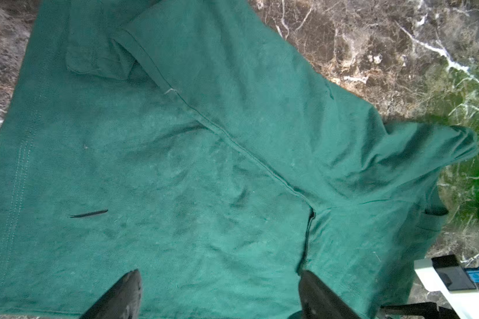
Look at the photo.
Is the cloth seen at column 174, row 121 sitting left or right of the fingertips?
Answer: left
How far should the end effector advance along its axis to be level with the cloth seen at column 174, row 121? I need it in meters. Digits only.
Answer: 0.145
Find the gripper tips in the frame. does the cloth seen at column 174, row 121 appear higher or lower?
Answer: higher
